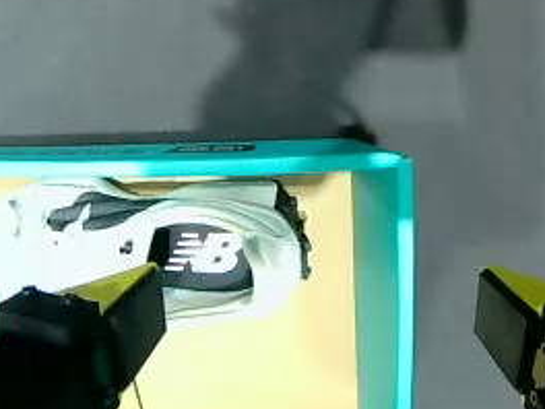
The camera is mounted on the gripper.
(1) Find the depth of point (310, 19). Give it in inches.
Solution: 13.0 inches.
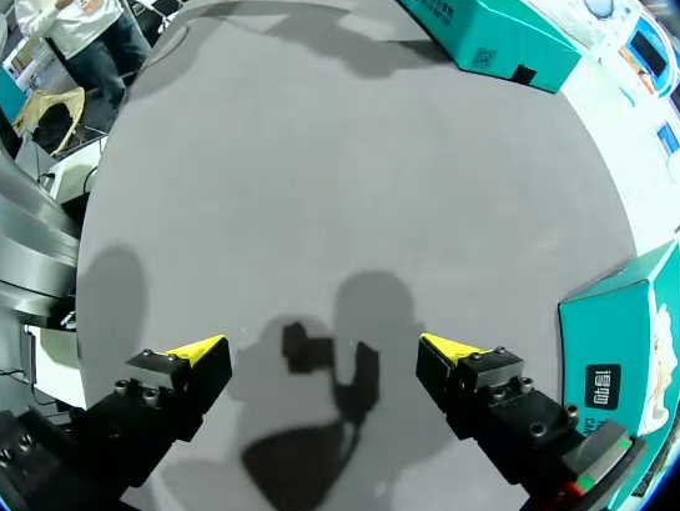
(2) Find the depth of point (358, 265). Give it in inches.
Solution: 9.8 inches.
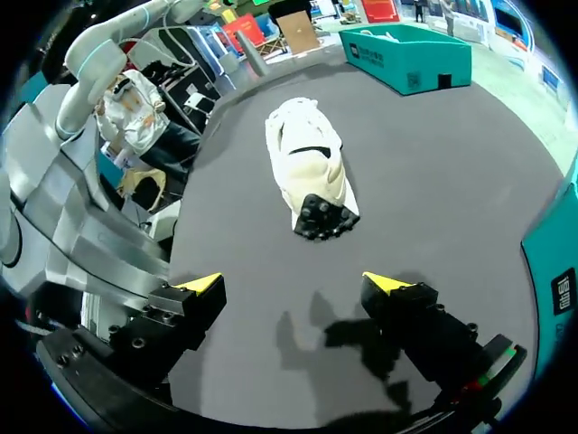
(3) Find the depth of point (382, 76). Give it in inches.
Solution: 15.5 inches.
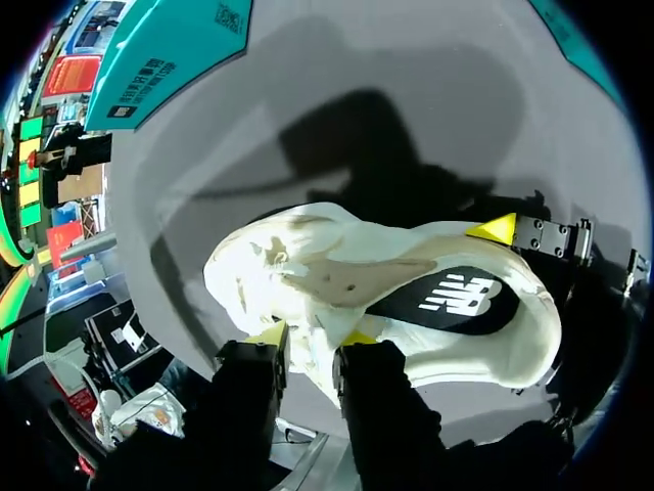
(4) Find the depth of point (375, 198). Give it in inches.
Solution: 6.8 inches.
